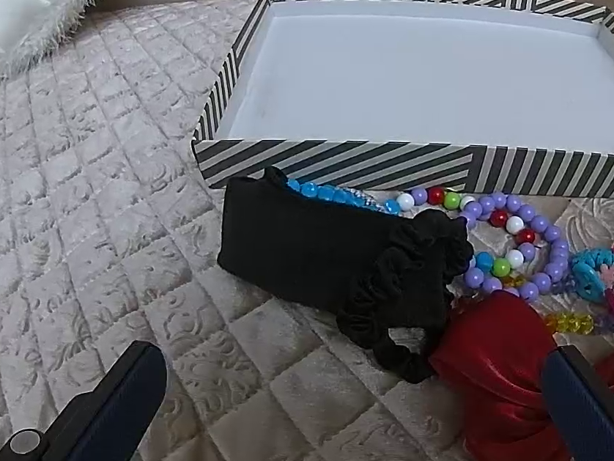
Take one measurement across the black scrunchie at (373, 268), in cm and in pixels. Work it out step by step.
Real span ≈ 10.3 cm
Opposite edges: (222, 227), (448, 304)
Apparent span = √((448 - 222)² + (304 - 227)²) = 239 px
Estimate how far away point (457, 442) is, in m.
0.16
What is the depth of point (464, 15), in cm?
37.8
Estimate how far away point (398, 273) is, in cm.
16.6
